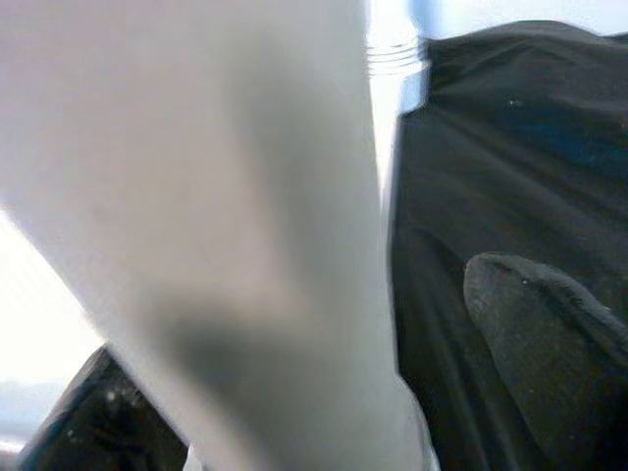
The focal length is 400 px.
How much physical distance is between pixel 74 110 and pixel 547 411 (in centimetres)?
12.0

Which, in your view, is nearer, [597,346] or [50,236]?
[597,346]

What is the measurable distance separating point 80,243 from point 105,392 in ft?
0.13

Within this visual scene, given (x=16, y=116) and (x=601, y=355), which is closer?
(x=601, y=355)

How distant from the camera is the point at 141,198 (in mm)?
94

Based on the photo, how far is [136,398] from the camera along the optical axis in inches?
2.71

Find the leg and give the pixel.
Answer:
(226,227)

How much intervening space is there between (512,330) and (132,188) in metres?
0.09

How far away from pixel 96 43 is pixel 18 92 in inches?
0.88

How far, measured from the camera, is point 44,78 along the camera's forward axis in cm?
9.7

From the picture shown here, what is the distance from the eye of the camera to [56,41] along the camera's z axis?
0.10 meters

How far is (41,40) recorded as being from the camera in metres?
0.10

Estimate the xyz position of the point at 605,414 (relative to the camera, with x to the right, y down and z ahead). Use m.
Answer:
(0.045, 0.029, 0.062)

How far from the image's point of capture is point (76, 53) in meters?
0.10

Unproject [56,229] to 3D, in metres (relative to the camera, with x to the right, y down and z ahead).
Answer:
(-0.065, 0.000, 0.100)

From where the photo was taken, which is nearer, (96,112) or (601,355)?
(601,355)

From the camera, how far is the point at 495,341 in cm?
8.0

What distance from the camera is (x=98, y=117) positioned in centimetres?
9.6
